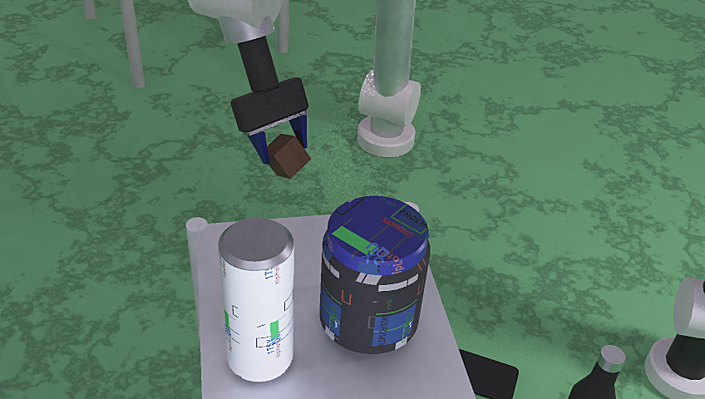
Please tell me the depth of the cube near (287, 155) as seen from the camera. A rough figure will do. Spell it out.

one hundred twelve centimetres

Note to self: check how much farther the spot at (294, 342) is from the camera than the can near (258, 298). A rough figure will do. Spell it out.

ten centimetres

How much distance separates the camera from the jar near (373, 273)? A rough figure will do. Spell it out.

fifty-six centimetres

Would you say the spot at (236, 287) or the spot at (269, 174) is farther from the camera?

the spot at (269, 174)

Which is at less depth: the spot at (475, 374) or the spot at (383, 115)?

the spot at (475, 374)

Say which is nearer to the lens: the spot at (387, 138) or the spot at (476, 281).

the spot at (476, 281)

